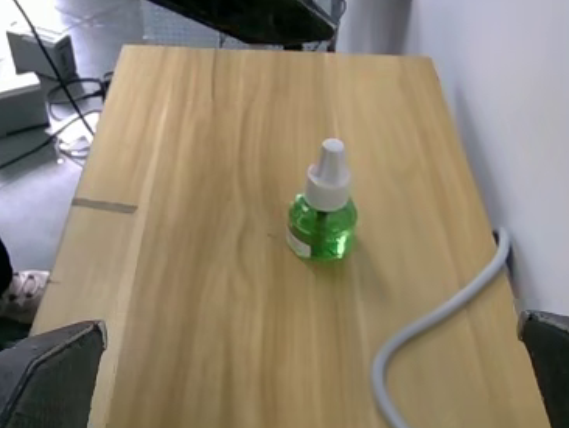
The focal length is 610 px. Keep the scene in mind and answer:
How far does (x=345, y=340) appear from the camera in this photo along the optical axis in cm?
34.8

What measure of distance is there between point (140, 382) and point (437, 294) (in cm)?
18.7

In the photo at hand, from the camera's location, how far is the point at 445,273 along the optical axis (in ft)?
1.29

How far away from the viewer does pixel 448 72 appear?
59.8cm

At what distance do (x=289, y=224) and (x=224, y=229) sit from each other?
0.05m

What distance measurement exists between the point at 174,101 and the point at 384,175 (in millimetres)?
182

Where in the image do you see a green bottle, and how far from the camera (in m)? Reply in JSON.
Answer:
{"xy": [322, 210], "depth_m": 0.369}

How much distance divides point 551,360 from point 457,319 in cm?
27.8

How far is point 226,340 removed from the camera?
1.117 ft

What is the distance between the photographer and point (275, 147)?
47.2 centimetres

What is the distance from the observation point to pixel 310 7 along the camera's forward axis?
0.20m

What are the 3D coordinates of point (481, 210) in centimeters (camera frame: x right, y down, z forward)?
(13.9, -0.2, 43.6)

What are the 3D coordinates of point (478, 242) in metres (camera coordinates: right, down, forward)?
(0.130, 0.019, 0.414)

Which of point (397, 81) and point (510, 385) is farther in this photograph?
point (397, 81)

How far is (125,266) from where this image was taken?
372mm

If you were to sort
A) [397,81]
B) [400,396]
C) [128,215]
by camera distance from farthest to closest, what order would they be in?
[397,81] > [128,215] > [400,396]

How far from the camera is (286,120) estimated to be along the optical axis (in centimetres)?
49.8

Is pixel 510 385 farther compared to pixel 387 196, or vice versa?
pixel 387 196
